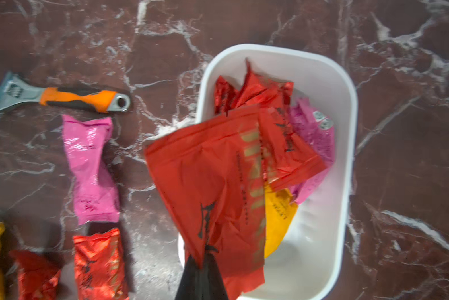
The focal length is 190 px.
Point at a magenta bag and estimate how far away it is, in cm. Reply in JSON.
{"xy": [85, 136], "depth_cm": 22.1}
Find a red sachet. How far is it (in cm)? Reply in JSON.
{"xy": [37, 273], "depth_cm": 22.4}
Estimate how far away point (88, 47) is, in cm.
27.4
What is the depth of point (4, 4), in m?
0.279
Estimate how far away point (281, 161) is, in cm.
19.4
